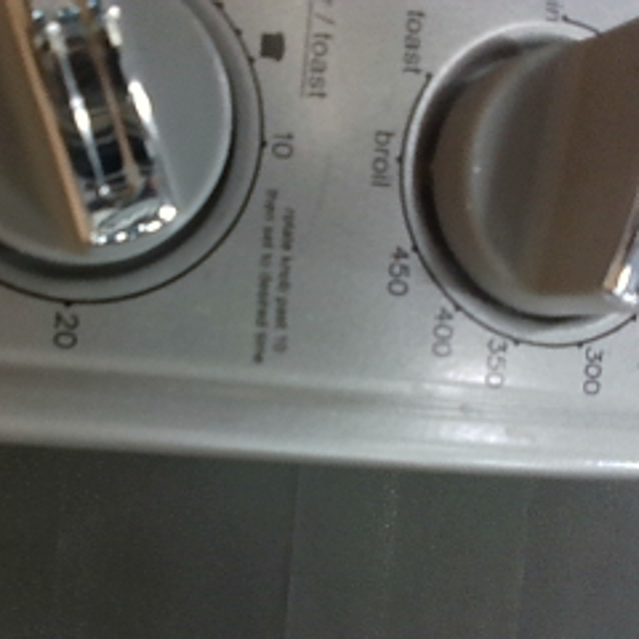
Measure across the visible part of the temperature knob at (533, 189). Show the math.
Physical span: about 3.3 cm
Opposite edges: (533, 51), (533, 315)
Span in pixels = 315 - 51 = 264 px
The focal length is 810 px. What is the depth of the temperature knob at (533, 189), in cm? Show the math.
Distance = focal length * physical span / span in pixels = 810 * 3.3 / 264 = 10.1 cm
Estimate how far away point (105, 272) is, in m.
0.10
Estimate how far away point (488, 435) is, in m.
0.10
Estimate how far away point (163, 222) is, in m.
0.09
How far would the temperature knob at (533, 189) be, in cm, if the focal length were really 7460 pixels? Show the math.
Distance = focal length * physical span / span in pixels = 7460 * 3.3 / 264 = 93.2 cm
